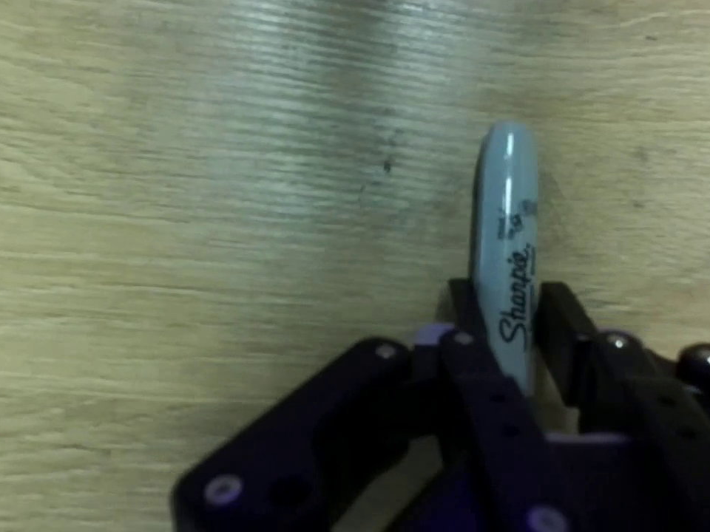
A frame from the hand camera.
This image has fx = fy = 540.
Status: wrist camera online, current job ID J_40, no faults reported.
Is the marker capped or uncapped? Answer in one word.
Capped
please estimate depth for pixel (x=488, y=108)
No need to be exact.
19 cm
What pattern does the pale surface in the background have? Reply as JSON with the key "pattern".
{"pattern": "wood grain"}
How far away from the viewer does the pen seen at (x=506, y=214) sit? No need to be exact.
16 cm
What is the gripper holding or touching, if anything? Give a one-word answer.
Marker
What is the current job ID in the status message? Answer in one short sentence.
The current job ID is J_40.
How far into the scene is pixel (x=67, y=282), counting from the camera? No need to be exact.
19 cm
